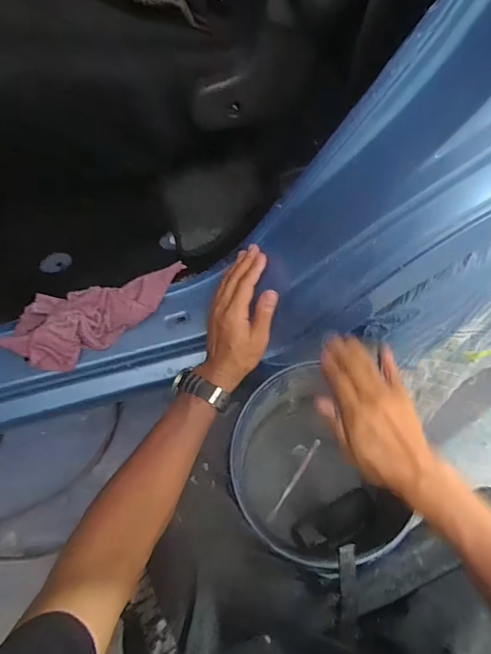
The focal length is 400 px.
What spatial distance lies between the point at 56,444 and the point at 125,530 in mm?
661

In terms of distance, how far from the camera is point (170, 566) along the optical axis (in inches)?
18.72

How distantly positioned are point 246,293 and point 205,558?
0.315 meters

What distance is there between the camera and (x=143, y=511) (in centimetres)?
41.5

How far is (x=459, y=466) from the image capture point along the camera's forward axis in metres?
0.901

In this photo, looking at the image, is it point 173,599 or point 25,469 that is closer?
point 173,599

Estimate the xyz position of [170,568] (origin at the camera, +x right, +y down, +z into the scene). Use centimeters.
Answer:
(-8.3, 27.7, 47.4)

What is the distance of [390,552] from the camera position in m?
0.508

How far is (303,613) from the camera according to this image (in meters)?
0.494

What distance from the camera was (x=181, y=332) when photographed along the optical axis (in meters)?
0.590

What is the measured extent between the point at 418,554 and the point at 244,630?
23.5 cm

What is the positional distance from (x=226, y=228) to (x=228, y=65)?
8.90 inches

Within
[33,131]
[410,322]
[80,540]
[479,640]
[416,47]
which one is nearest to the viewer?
[416,47]

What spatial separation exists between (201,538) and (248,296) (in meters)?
0.293

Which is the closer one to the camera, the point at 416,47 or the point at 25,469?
the point at 416,47

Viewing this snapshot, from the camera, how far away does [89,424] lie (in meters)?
0.994

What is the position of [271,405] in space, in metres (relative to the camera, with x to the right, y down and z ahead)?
(0.051, 0.144, 0.736)

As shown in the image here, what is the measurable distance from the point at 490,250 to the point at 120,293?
51.3 cm

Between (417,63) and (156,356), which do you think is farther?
(156,356)

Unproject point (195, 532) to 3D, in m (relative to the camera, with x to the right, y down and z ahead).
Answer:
(-0.056, 0.243, 0.483)

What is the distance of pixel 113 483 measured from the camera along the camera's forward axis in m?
0.429

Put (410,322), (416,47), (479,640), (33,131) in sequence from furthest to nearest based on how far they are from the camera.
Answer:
1. (33,131)
2. (410,322)
3. (479,640)
4. (416,47)

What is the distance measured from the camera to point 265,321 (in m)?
0.487
